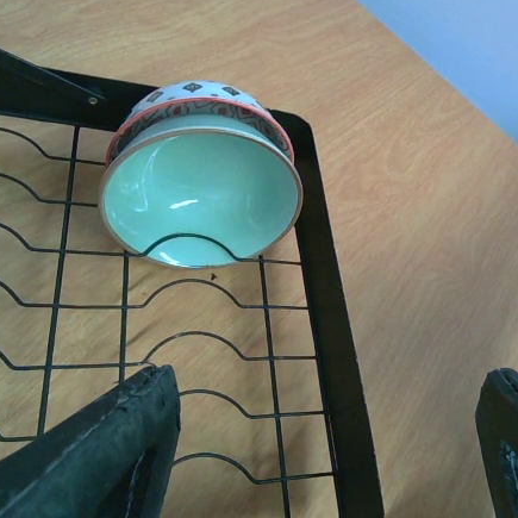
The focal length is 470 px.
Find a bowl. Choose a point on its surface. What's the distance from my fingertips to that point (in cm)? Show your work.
Where the fingertips would meet: at (328, 393), depth ≈ 9.5 cm
Bowl: at (200, 193), depth ≈ 31.6 cm
Forward = object depth − fingertip depth = 31.6 − 9.5 = 22.1 cm
Right of the fingertips ≈ -8.5 cm
Down from the fingertips ≈ -5.8 cm
Straight-line distance = √(forward² + right² + down²) = √(22.1² + (-8.5)² + (-5.8)²) = 24.4 cm
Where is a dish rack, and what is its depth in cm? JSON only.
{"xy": [1, 83], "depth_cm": 29.7}
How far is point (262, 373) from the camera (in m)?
0.320
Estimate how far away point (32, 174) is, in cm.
32.4
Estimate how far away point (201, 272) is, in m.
0.340
